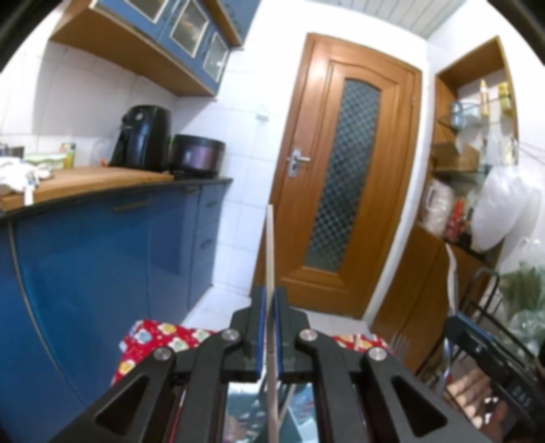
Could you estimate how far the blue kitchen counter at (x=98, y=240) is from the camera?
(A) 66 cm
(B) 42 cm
B
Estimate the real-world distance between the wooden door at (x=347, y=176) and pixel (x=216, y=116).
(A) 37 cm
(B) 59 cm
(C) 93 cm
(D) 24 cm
C
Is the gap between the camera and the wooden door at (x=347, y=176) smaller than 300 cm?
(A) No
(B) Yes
B
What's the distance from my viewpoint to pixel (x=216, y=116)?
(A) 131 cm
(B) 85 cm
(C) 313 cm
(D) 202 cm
A
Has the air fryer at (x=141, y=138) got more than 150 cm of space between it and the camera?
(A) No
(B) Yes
A
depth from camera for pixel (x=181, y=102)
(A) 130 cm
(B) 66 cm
A
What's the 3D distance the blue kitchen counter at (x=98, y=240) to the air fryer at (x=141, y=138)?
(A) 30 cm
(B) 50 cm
B
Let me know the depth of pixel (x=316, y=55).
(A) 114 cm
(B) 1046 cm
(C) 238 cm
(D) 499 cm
A
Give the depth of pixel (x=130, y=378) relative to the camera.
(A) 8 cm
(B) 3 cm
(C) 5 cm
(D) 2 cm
C
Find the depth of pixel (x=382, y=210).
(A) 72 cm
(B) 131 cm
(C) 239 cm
B
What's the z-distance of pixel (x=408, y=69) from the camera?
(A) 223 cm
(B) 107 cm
B
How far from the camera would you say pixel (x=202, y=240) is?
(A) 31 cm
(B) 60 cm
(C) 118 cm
C
